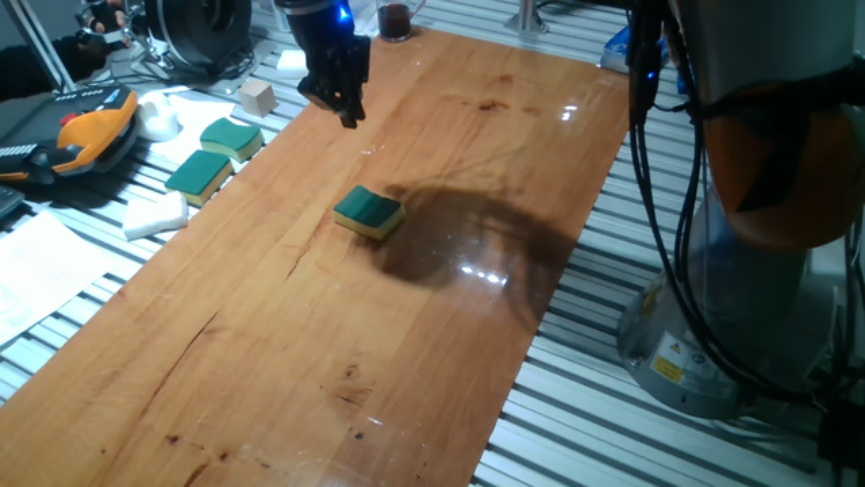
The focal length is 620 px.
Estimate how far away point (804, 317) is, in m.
0.66
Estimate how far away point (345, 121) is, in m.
0.82
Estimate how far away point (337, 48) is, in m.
0.76
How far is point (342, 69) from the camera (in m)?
0.77
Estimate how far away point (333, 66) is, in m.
0.76
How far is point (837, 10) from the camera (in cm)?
43.9
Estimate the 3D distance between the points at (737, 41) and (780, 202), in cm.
12.8
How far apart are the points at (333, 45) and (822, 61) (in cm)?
49.8
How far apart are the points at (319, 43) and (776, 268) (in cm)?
53.2
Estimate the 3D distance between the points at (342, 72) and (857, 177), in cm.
55.4
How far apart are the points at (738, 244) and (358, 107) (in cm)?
51.1
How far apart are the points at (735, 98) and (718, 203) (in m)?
0.09
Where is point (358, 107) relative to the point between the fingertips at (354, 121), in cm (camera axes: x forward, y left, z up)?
-0.4, -0.6, 1.7
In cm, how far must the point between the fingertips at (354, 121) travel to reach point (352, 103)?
2.4
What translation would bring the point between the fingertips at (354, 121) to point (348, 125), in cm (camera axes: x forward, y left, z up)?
-2.2, 0.6, -1.0
